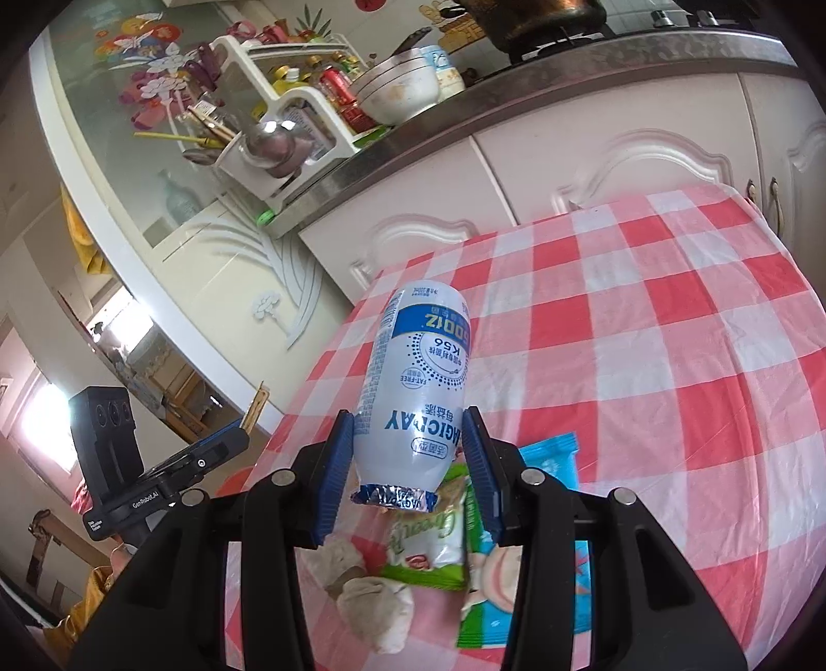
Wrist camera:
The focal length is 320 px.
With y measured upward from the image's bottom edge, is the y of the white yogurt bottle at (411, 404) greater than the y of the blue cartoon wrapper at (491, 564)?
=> yes
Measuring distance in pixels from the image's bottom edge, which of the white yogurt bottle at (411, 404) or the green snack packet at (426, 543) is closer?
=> the green snack packet
